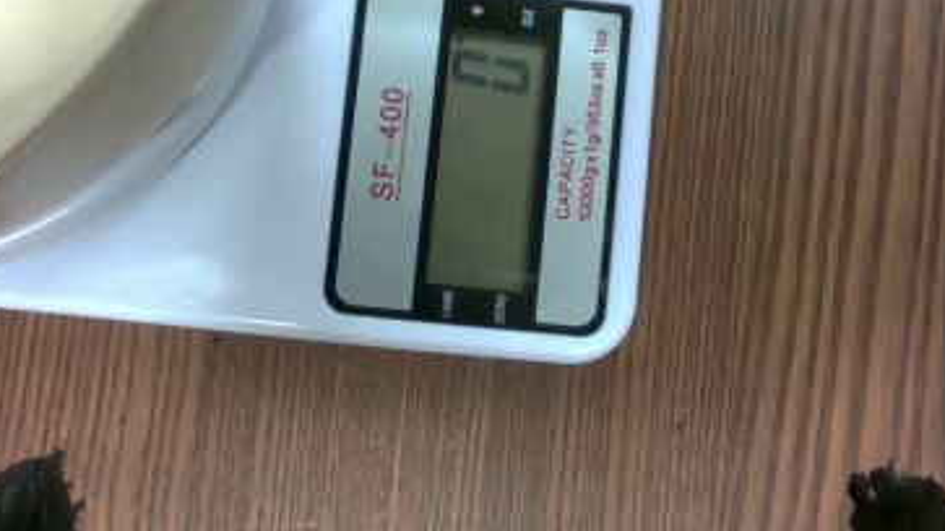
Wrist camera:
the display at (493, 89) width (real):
2.0 centimetres
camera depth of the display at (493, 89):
16.8 centimetres
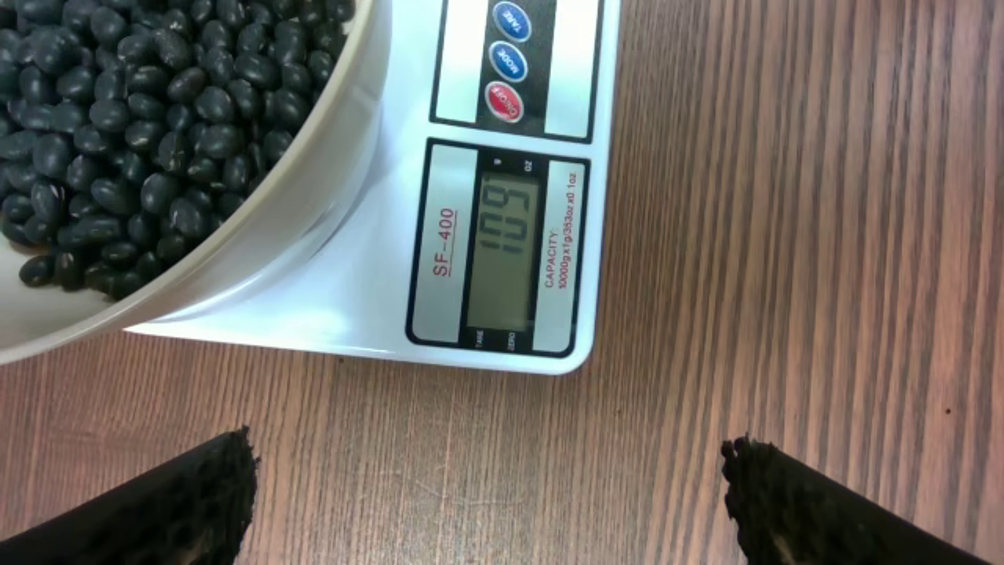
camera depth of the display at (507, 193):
16.8 centimetres
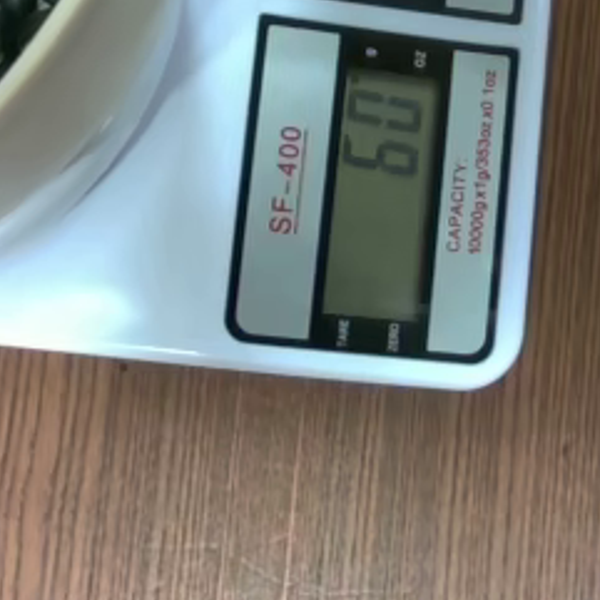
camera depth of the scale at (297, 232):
16.5 centimetres
